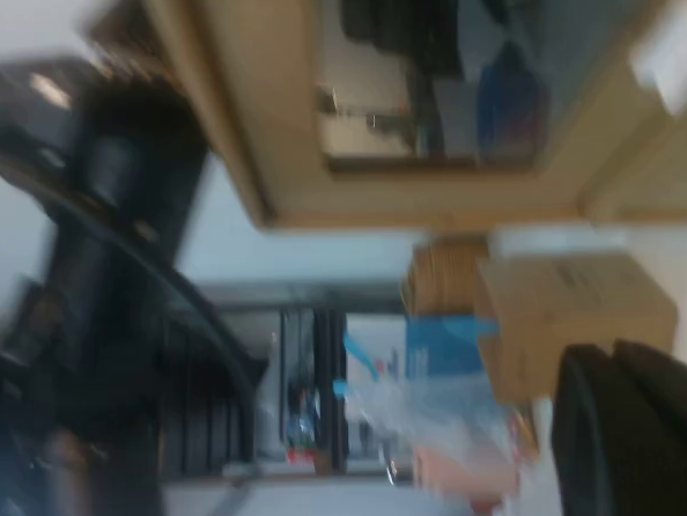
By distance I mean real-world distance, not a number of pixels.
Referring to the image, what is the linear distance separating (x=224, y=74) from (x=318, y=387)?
1.905m

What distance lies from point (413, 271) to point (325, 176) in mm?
1201

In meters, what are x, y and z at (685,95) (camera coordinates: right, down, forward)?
(0.087, -0.042, 0.180)

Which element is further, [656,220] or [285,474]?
[285,474]

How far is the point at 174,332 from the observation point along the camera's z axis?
2221 millimetres

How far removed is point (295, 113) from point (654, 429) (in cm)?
14.3

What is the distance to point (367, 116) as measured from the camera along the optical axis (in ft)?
0.691

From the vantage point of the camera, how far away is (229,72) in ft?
0.589

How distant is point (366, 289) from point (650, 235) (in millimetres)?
1383

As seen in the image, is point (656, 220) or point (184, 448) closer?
point (656, 220)

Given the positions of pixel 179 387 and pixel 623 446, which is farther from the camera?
pixel 179 387

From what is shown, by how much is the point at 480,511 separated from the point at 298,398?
2.649 ft

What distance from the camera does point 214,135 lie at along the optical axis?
204mm

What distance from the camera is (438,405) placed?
3.718ft

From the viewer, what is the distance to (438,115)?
0.698 ft

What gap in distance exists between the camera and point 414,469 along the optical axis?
3.994ft

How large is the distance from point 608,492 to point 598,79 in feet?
0.469

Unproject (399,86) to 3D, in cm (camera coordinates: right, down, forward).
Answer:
(1.6, -4.8, 19.6)

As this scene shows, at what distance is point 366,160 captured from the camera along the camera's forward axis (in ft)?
0.792

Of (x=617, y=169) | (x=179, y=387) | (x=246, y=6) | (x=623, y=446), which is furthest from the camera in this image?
(x=179, y=387)

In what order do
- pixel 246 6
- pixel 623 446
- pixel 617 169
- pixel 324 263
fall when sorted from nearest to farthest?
pixel 623 446, pixel 246 6, pixel 617 169, pixel 324 263

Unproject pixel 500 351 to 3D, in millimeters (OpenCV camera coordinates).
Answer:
(124, 74, 553)

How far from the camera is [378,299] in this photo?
2024mm
